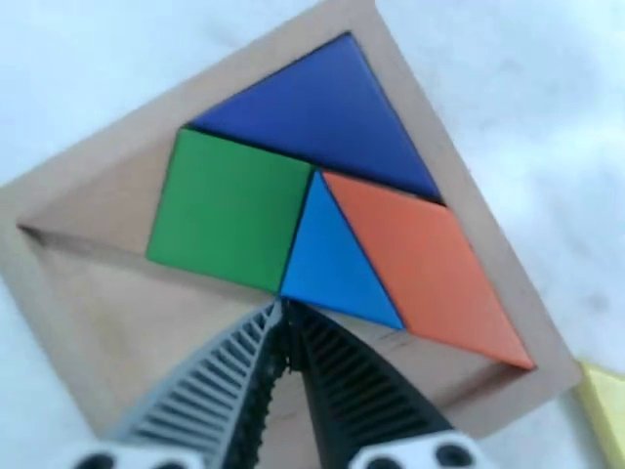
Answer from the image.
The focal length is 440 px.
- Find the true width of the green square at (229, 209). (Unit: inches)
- Edge to edge, the green square at (229, 209) spans 1.5 in.
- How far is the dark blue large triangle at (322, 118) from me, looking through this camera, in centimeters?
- Along the camera's viewing axis, the dark blue large triangle at (322, 118) is 12.1 cm out.
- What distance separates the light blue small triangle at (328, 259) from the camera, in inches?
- The estimated depth of the light blue small triangle at (328, 259) from the camera is 4.7 in.
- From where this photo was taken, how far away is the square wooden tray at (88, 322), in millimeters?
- The camera sees the square wooden tray at (88, 322) at a depth of 124 mm.
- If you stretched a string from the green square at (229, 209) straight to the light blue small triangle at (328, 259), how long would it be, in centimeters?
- The direct distance between the green square at (229, 209) and the light blue small triangle at (328, 259) works out to 3.0 cm.
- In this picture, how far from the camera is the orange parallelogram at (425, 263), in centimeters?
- The camera sees the orange parallelogram at (425, 263) at a depth of 12.1 cm.
